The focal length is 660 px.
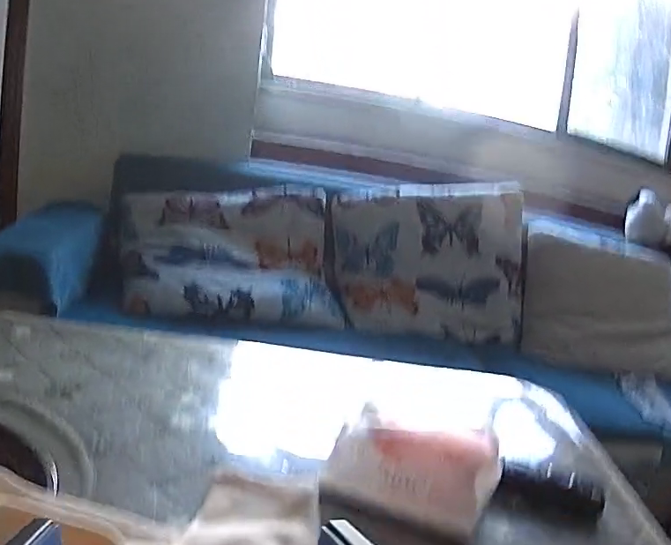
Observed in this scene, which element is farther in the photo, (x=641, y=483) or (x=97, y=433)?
(x=641, y=483)

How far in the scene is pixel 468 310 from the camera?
198.2cm

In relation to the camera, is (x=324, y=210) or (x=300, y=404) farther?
(x=324, y=210)

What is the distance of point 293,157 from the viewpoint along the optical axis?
2.324 meters

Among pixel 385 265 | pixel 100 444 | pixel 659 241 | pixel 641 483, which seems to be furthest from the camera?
pixel 659 241

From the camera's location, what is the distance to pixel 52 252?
1.385 m

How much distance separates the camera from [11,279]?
4.238ft

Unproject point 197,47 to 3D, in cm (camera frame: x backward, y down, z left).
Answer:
(-202.2, -74.3, 41.4)

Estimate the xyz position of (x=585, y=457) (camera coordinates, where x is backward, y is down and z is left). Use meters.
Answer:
(-0.596, 0.168, -0.253)

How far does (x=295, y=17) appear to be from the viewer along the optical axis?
2.732 metres

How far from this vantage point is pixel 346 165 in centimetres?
237.1

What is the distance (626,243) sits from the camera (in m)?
2.231

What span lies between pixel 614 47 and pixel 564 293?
1.590 meters

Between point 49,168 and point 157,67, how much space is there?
1.623 ft

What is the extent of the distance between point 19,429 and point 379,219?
1600mm

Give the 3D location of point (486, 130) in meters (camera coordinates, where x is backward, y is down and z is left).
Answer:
(-2.778, -0.621, -0.671)

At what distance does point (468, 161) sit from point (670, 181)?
1.122m

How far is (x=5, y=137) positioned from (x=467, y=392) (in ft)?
6.228

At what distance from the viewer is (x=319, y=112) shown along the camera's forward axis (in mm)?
2663

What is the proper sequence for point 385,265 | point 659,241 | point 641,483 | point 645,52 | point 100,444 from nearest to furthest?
point 100,444, point 641,483, point 385,265, point 659,241, point 645,52

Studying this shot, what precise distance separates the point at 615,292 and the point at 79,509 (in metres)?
1.992

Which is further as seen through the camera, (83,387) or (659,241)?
(659,241)

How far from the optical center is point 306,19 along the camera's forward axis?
2.740 metres
